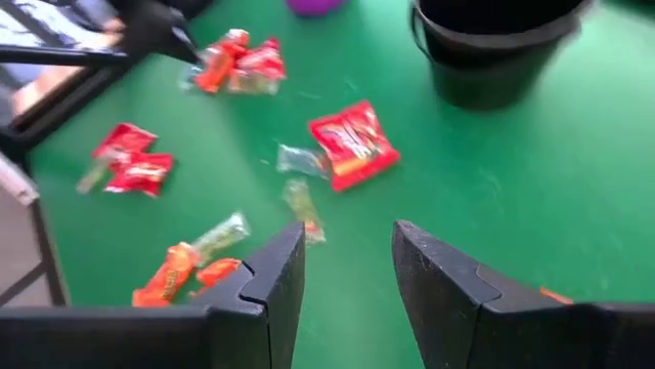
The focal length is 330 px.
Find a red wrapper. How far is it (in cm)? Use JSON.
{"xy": [128, 139], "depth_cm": 49.1}
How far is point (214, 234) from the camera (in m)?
0.385
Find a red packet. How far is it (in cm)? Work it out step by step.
Pixel: (346, 132)
Endpoints: (328, 155), (382, 133)
Span in the image = √((382 - 328)² + (155 - 133)²) = 58 px
True span ≈ 6.8 cm
Depth = focal length × true span / span in the image = 330 × 6.8 / 58 = 38.7 cm
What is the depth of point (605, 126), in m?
0.319
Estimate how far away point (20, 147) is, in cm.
55.1
